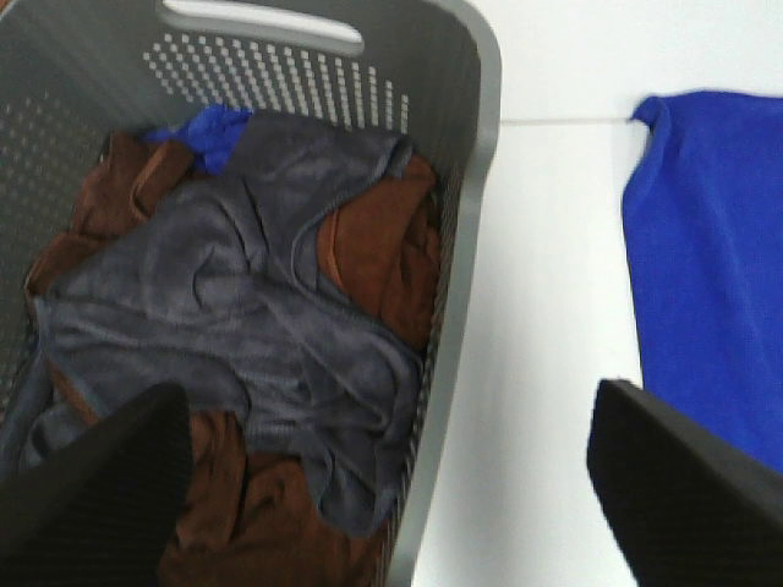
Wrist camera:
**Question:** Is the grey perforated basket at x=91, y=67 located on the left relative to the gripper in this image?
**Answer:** yes

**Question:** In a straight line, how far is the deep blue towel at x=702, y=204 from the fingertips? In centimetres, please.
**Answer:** 41.8cm in a straight line.

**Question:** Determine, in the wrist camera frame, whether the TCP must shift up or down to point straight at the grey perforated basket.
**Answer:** The gripper should go up.

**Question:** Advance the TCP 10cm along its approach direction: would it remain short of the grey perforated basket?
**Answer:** yes

